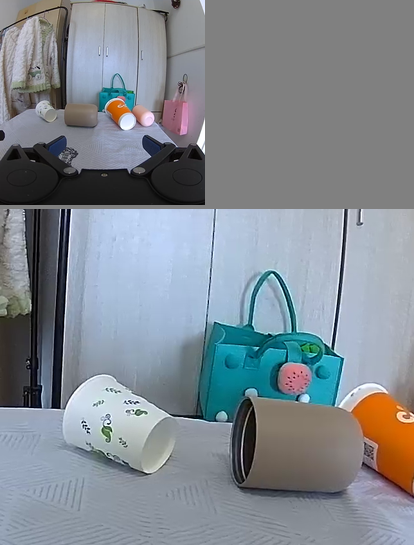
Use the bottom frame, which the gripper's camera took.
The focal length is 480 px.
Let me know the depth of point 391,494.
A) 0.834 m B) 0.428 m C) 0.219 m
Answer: B
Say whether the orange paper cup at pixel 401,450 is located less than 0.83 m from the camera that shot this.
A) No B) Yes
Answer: B
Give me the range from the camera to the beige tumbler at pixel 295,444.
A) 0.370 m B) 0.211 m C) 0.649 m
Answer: A
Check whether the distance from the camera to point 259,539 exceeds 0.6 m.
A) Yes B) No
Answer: B
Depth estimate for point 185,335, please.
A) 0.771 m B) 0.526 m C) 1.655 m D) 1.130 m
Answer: D
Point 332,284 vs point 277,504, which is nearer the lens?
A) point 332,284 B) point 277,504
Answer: B
